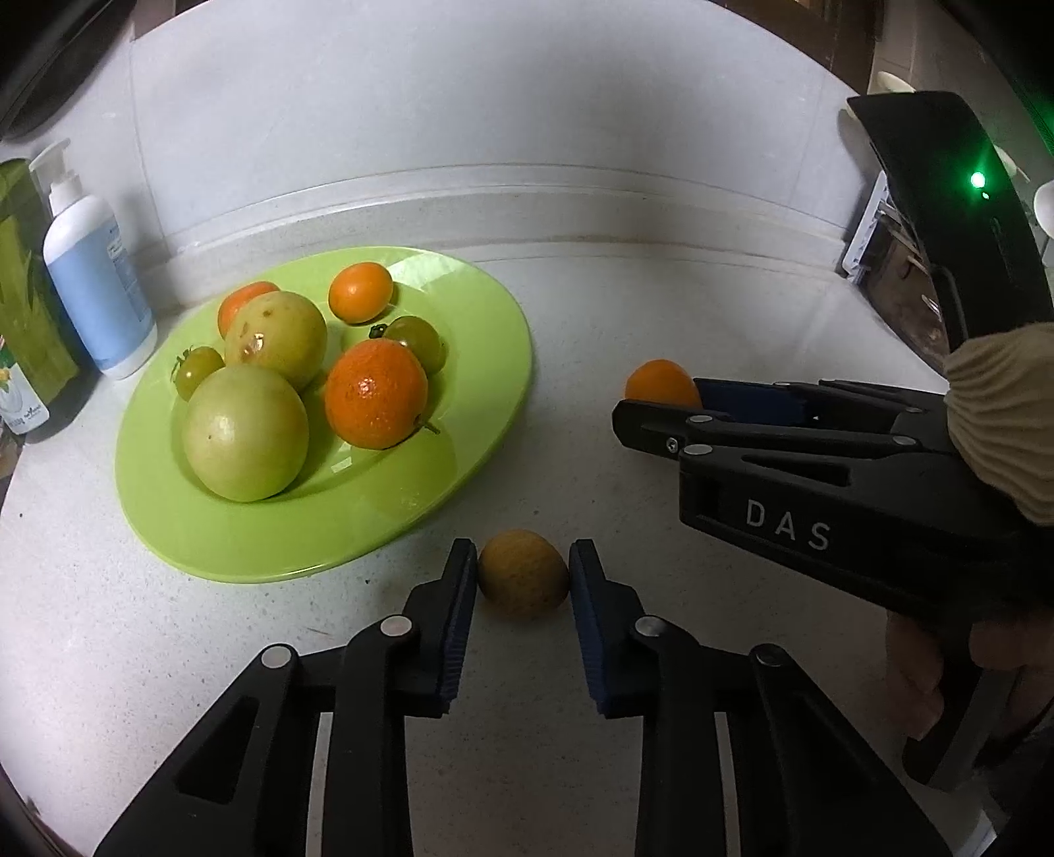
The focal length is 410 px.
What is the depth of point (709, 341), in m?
0.23
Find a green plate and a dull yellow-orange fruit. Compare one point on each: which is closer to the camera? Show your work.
Green plate: pixel (488, 330), depth ≈ 18.3 cm
Dull yellow-orange fruit: pixel (522, 574), depth ≈ 10.8 cm
Comparison: 10.8 < 18.3
Closer: dull yellow-orange fruit
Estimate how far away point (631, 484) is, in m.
0.16
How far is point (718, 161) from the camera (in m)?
0.27
